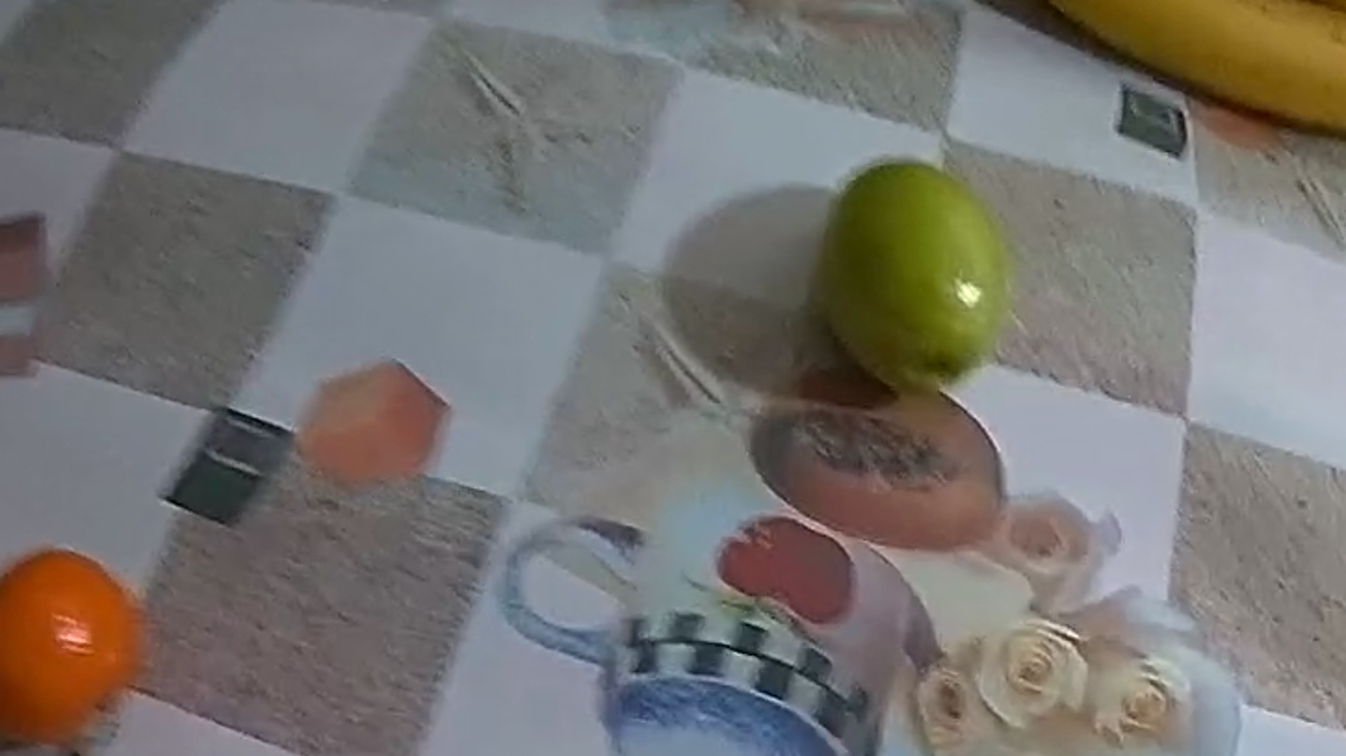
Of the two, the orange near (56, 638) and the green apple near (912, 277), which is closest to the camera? The orange is closer to the camera.
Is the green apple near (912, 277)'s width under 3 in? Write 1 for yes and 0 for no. 1
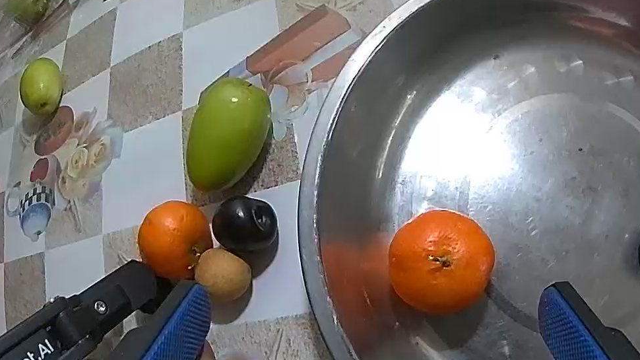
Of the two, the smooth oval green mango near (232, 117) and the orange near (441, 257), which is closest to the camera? The orange is closer to the camera.
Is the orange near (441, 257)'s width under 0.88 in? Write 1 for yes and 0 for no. 0
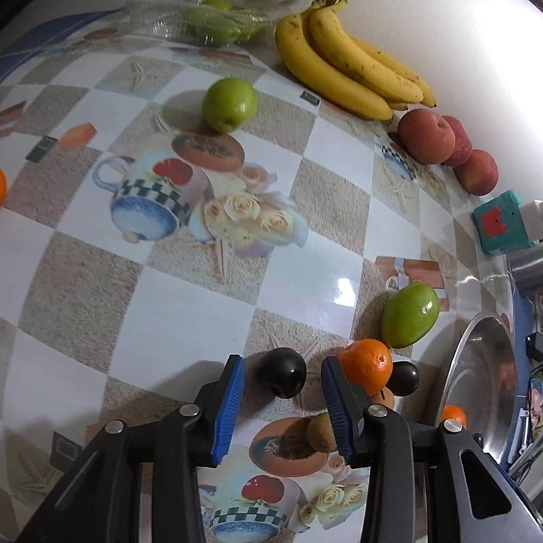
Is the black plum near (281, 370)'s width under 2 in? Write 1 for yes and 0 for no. 1
